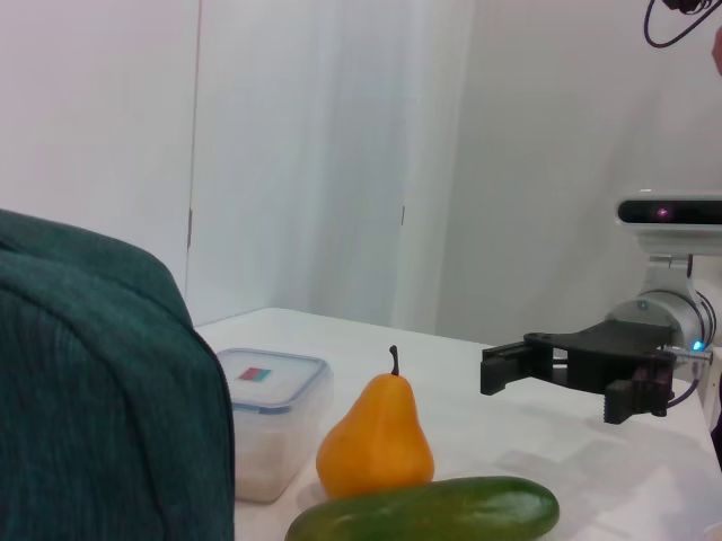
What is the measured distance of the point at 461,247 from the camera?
5.487 feet

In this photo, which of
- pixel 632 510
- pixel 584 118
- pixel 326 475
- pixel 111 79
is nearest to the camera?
pixel 326 475

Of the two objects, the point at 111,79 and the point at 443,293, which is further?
the point at 443,293

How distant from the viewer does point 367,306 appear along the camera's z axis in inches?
52.20

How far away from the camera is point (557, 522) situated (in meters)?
0.451

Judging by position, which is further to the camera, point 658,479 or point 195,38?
point 195,38

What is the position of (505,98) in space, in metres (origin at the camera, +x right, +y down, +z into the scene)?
(0.358, -0.413, 1.625)

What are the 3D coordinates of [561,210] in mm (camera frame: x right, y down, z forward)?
(483, -149, 1609)

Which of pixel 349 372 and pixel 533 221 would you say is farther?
pixel 533 221

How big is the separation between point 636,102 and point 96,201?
128.9 cm

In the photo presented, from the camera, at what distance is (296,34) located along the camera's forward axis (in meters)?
0.930

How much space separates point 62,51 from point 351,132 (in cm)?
60.6

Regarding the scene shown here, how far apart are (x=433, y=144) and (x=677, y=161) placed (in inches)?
21.11

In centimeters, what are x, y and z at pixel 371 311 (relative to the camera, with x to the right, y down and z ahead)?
(3.5, 7.5, 134.9)

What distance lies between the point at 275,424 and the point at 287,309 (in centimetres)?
59.0

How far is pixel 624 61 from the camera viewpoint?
1552 millimetres

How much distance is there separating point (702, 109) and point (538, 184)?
37.1 cm

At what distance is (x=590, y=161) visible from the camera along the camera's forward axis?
1.585 m

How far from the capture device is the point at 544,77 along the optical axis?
1599mm

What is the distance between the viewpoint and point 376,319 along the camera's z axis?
1.378 meters

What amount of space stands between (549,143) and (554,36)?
0.242 meters

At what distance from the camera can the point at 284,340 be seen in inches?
32.60

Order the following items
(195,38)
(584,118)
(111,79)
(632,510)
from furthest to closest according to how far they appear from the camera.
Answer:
1. (584,118)
2. (195,38)
3. (111,79)
4. (632,510)
